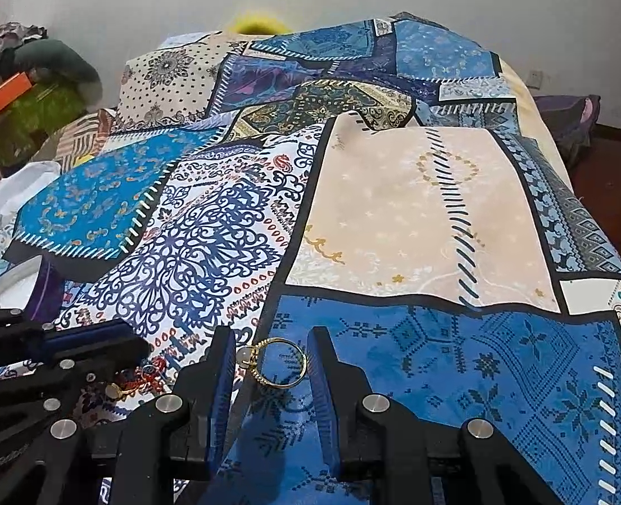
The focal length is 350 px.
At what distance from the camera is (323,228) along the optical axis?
0.720ft

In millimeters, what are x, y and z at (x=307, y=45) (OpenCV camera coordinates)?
(5, -444, 656)

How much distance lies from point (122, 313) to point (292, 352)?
0.342ft

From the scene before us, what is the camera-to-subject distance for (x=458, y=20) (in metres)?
1.111

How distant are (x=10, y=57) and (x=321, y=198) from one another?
1.734 metres

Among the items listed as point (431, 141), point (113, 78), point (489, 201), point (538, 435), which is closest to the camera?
point (538, 435)

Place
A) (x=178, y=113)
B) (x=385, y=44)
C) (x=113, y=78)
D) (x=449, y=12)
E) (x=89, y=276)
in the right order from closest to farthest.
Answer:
(x=89, y=276) < (x=178, y=113) < (x=385, y=44) < (x=449, y=12) < (x=113, y=78)

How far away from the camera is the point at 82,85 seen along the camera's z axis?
55.21 inches

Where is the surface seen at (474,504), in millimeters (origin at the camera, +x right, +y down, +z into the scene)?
(35, 50, 50)

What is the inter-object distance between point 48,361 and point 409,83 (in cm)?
57.3

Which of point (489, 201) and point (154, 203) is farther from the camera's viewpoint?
point (154, 203)

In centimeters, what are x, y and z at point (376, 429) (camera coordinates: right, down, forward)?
(1.7, 4.1, 7.3)

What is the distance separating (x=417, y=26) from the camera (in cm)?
60.1

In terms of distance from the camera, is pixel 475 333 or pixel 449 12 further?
pixel 449 12

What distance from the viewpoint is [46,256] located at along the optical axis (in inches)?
11.19

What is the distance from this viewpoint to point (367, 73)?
557mm

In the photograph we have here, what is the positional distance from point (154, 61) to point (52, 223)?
0.448 meters

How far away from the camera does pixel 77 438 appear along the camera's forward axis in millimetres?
56

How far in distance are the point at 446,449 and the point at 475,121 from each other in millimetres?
499

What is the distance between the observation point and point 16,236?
0.301m

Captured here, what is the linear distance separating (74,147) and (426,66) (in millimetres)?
1056

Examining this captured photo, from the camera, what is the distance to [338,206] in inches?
9.26

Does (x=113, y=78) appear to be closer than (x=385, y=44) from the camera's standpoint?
No
